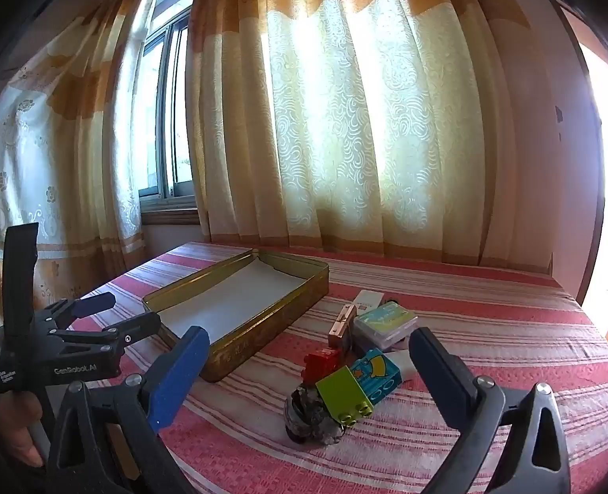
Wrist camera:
point (472,203) depth (from camera) (m) = 0.46
closer: point (269,189) or point (340,322) = point (340,322)
depth of point (189,93) (m) = 0.61
estimated depth of point (445,400) (m) = 0.06
distance camera to point (259,216) (m) = 0.67
